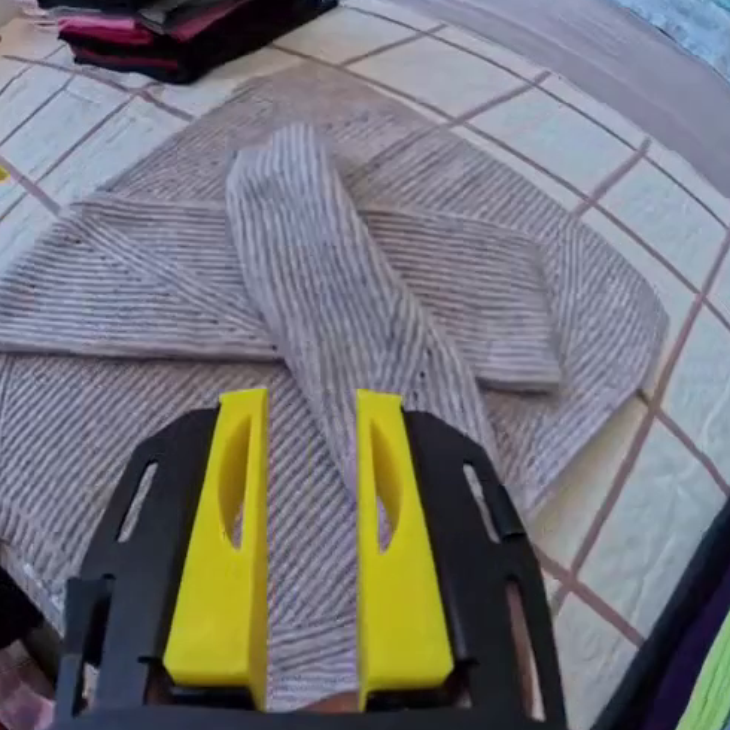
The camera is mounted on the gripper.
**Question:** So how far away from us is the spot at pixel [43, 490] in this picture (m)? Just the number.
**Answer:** 0.253

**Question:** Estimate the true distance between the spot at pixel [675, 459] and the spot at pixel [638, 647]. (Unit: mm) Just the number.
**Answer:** 169

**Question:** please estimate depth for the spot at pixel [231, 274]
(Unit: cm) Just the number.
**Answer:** 31.4

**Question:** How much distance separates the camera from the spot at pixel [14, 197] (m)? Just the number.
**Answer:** 0.389

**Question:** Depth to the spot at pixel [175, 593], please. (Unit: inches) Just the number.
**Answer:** 2.4

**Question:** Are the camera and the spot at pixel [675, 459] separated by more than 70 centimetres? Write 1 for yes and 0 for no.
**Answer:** 0

